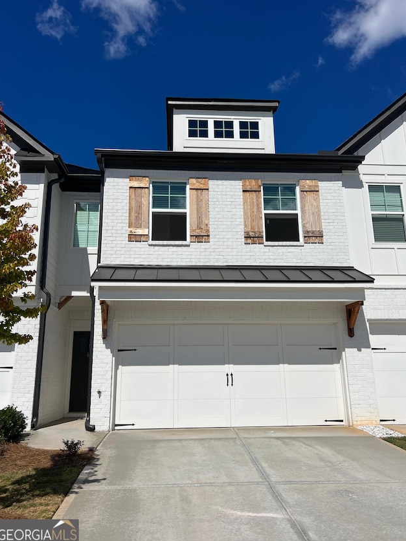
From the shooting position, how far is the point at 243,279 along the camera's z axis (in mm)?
8991

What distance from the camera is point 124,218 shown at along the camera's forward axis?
1034cm

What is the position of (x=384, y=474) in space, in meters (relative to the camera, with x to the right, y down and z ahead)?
(2.66, 2.99, 6.17)

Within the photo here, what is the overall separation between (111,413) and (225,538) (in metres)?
5.51

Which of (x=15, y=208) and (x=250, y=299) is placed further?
(x=250, y=299)

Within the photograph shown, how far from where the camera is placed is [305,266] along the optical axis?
33.7 feet

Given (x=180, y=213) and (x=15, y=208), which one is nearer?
(x=15, y=208)

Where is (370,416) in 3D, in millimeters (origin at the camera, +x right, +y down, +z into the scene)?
(3800, 3306, 9549)

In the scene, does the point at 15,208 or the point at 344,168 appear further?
the point at 344,168

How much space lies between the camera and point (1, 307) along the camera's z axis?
16.6 ft

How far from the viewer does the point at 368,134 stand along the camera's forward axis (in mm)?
11303

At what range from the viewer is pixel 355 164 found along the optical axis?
1097cm

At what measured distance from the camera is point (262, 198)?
10.8 metres

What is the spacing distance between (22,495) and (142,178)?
7413mm

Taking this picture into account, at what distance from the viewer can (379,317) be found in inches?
398

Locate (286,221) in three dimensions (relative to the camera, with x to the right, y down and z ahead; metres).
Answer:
(2.14, -1.25, 10.81)

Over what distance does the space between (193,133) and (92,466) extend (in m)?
9.56

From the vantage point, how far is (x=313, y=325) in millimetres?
10106

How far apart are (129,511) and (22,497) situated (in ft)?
4.72

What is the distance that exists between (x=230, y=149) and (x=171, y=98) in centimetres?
241

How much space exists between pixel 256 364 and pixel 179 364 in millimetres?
1783

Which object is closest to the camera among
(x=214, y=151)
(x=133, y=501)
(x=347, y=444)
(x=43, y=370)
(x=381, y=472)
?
(x=133, y=501)

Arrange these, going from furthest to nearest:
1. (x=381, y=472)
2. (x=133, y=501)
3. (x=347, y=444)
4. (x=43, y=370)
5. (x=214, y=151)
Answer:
(x=214, y=151)
(x=43, y=370)
(x=347, y=444)
(x=381, y=472)
(x=133, y=501)
